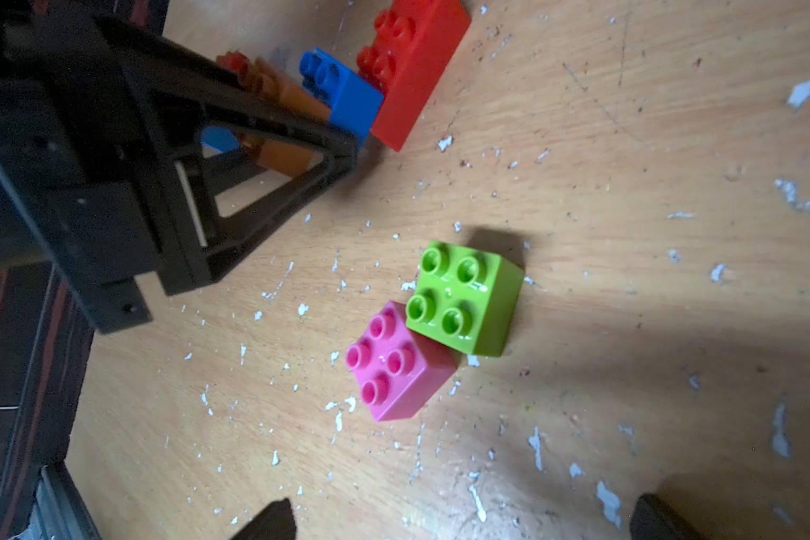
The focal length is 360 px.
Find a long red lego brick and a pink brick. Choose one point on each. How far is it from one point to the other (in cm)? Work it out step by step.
Long red lego brick: pixel (421, 29), depth ≈ 14.9 cm
Pink brick: pixel (400, 365), depth ≈ 12.8 cm
Difference in the image plane ≈ 12.8 cm
Depth difference = 14.9 - 12.8 = 2.1 cm
Straight-line distance = sqrt(difference in the image plane^2 + depth difference^2) = sqrt(12.8^2 + 2.1^2) = 13.0 cm
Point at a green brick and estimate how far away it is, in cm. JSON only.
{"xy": [460, 309], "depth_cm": 11.2}
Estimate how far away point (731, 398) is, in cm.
9.0
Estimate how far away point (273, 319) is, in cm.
21.8
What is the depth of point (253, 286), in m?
0.238
